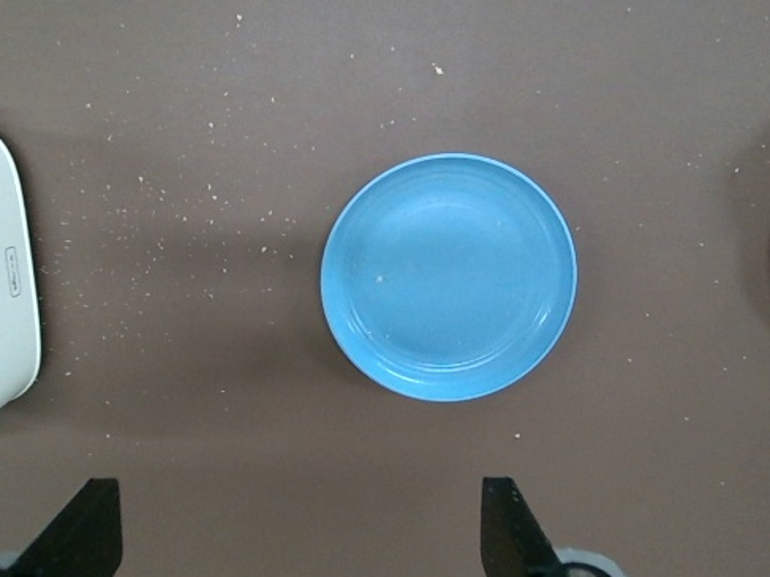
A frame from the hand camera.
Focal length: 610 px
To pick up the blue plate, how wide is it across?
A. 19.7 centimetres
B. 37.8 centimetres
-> A. 19.7 centimetres
